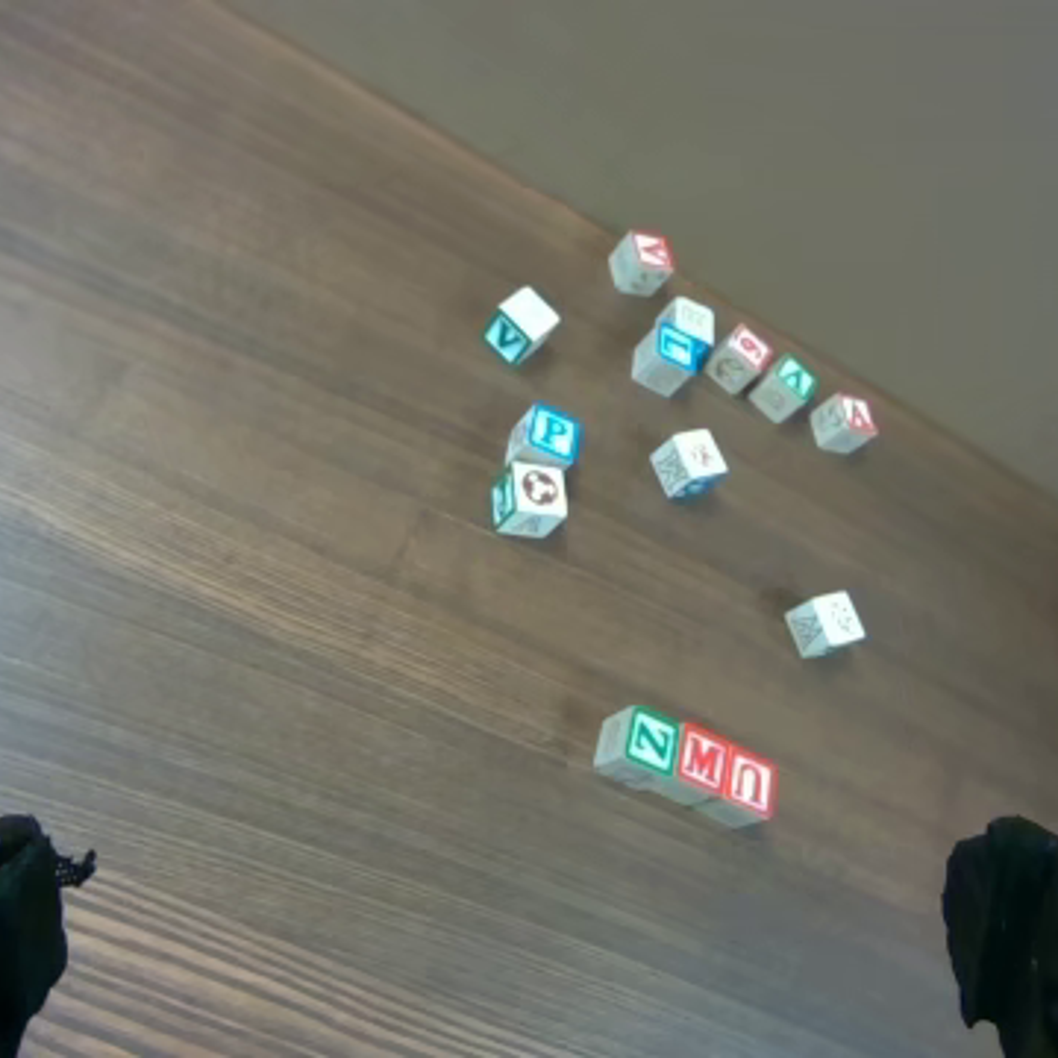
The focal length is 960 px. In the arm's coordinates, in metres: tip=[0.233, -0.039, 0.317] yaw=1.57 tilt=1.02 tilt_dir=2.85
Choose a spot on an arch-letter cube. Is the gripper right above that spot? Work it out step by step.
Arch-letter cube: pixel (530, 486)
Where the gripper would land: (136, 997)
Offset right in the picture ~ 0.148 m
Offset up in the picture ~ 0.250 m
Picture right, in the arm's axes = (cos(yaw), sin(yaw)) = (cos(1.57), sin(1.57)) = (0.001, 1.000)
Picture up, in the arm's axes = (-sin(yaw), cos(yaw)) = (-1.000, 0.001)
Move = offset right * picture right + offset up * picture up = 0.148 * (0.001, 1.000) + 0.250 * (-1.000, 0.001) = (-0.250, 0.148) m
Goal = tip + move = (0.233, -0.039) + (-0.250, 0.148) = (-0.017, 0.109) m
Length of the move = sqrt((-0.250)**2 + 0.148**2) = 0.291 m
Lined up (within 0.02 m)? 0.291 >= 0.02, so no
